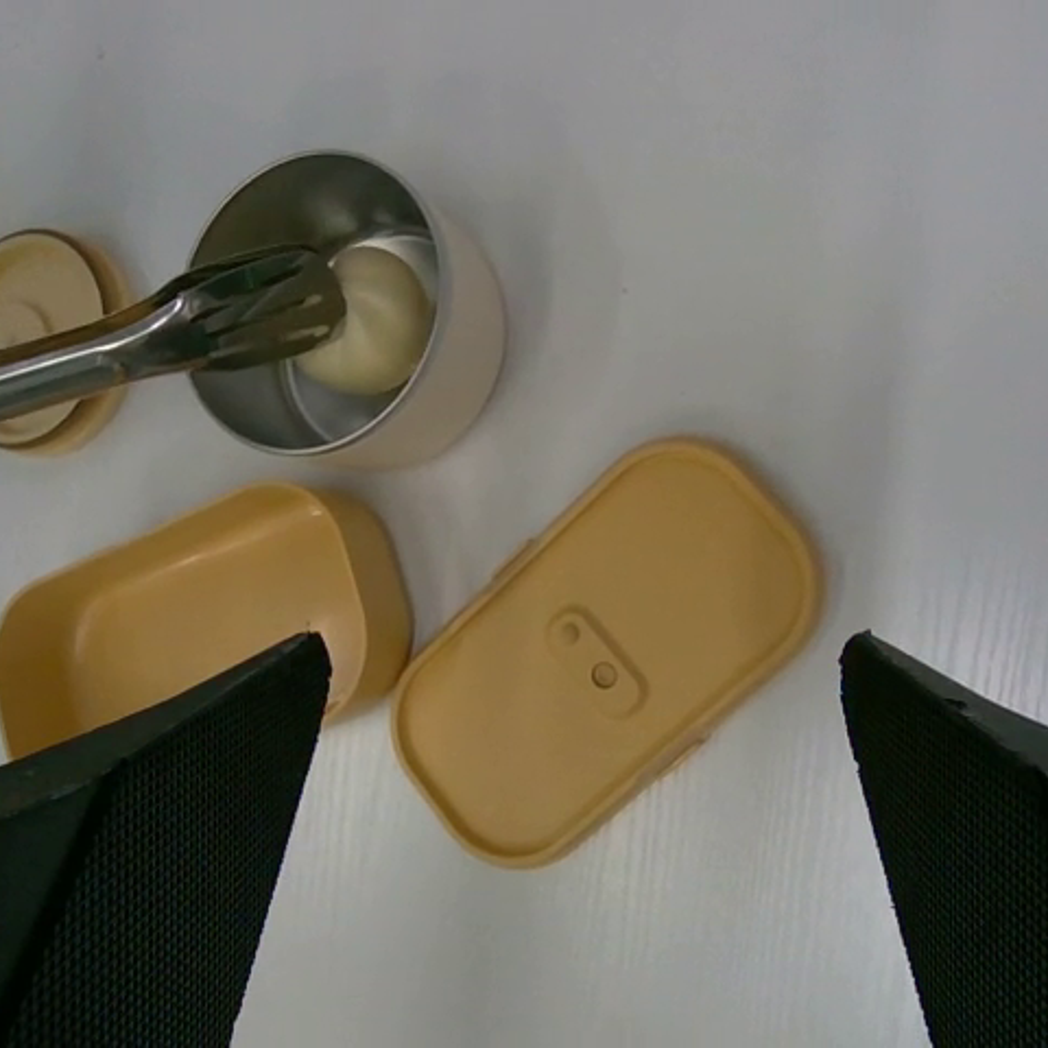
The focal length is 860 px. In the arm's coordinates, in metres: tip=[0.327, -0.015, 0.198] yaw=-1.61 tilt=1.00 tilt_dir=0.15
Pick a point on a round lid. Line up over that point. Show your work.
Round lid: pixel (29, 289)
Going straight down, the gripper lands at: (718, 634)
Gap right in the picture ≈ -0.344 m
Gap up in the picture ≈ 0.171 m
Picture right, in the arm's axes = (cos(yaw), sin(yaw)) = (cos(-1.61), sin(-1.61)) = (-0.039, -0.999)
Picture up, in the arm's axes = (-sin(yaw), cos(yaw)) = (0.999, -0.039)
Move = gap right * picture right + gap up * picture up = -0.344 * (-0.039, -0.999) + 0.171 * (0.999, -0.039) = (0.184, 0.337) m
Goal = tip + move = (0.327, -0.015) + (0.184, 0.337) = (0.511, 0.322) m
Distance to move = sqrt(0.184^2 + 0.337^2) = 0.384 m
Lined up already (within 0.02 m)? 0.384 >= 0.02, so no
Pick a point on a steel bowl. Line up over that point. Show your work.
Steel bowl: pixel (330, 201)
Going straight down, the gripper lands at: (718, 634)
Gap right in the picture ≈ -0.148 m
Gap up in the picture ≈ 0.172 m
Picture right, in the arm's axes = (cos(yaw), sin(yaw)) = (cos(-1.61), sin(-1.61)) = (-0.039, -0.999)
Picture up, in the arm's axes = (-sin(yaw), cos(yaw)) = (0.999, -0.039)
Move = gap right * picture right + gap up * picture up = -0.148 * (-0.039, -0.999) + 0.172 * (0.999, -0.039) = (0.178, 0.141) m
Goal = tip + move = (0.327, -0.015) + (0.178, 0.141) = (0.505, 0.126) m
Distance to move = sqrt(0.178^2 + 0.141^2) = 0.227 m
Lined up already (within 0.02 m)? 0.227 >= 0.02, so no
